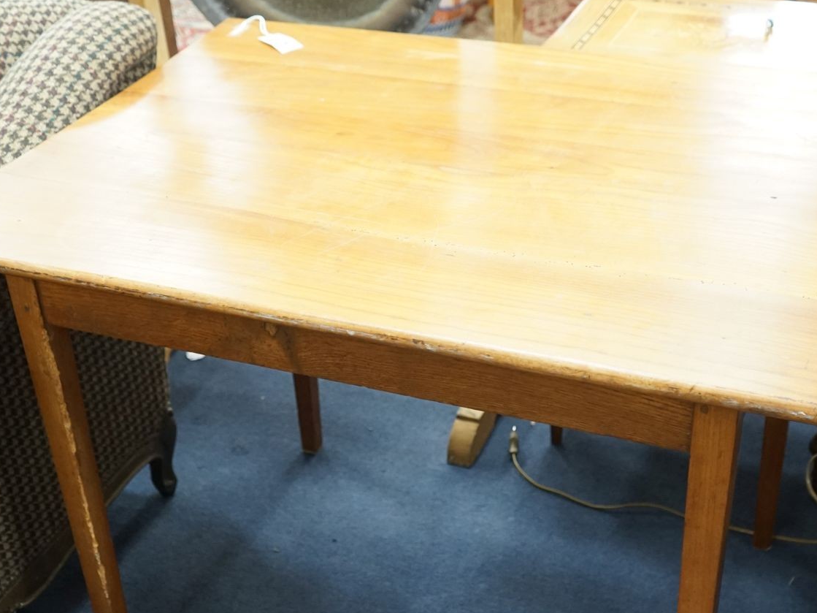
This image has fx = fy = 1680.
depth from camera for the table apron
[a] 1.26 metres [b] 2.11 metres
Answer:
b
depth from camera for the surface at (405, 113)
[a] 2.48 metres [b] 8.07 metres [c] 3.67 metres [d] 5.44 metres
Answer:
a
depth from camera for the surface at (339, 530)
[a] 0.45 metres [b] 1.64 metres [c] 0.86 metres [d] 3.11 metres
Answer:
d
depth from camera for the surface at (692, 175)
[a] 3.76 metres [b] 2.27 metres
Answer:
b
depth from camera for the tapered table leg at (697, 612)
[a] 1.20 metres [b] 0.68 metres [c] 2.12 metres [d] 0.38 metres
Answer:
c
